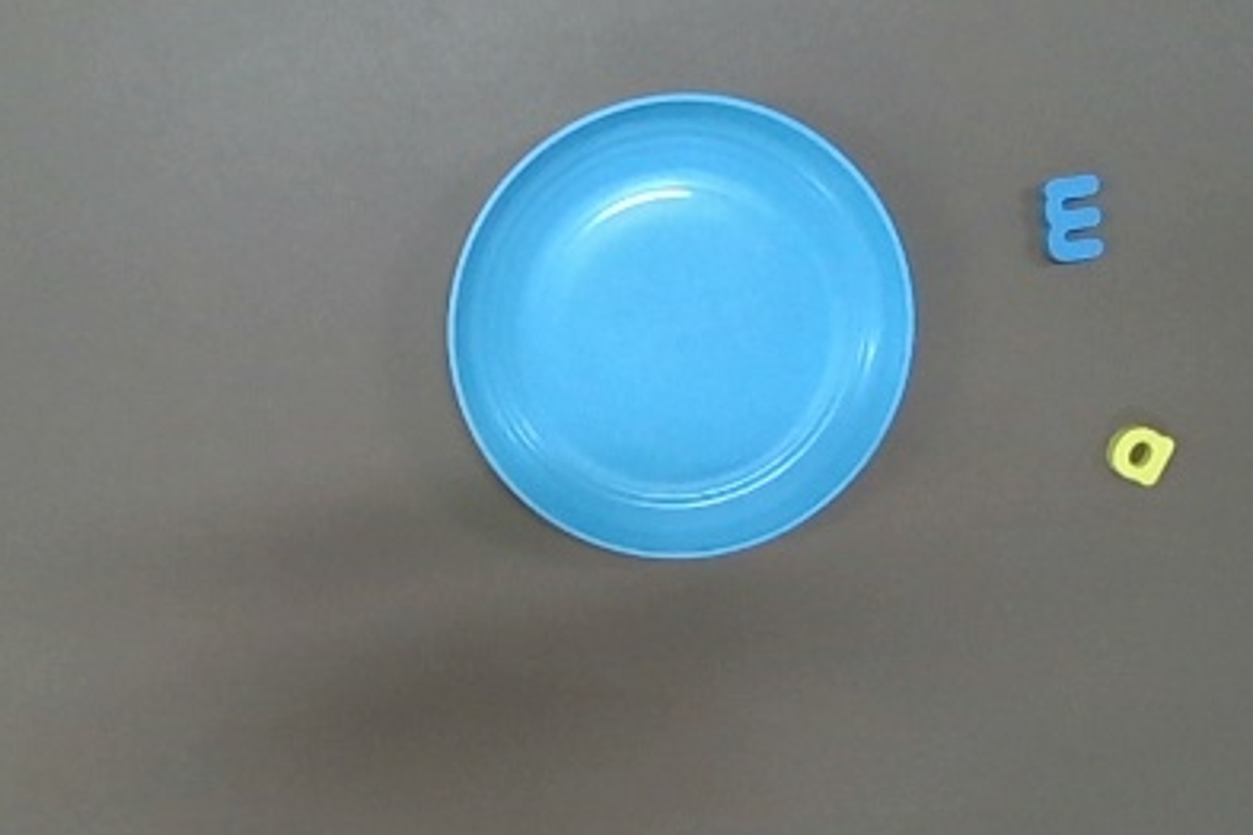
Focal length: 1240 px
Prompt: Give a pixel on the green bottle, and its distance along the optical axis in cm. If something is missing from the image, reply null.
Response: null

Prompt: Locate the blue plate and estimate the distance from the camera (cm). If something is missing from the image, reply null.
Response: 680,323, 54.0 cm

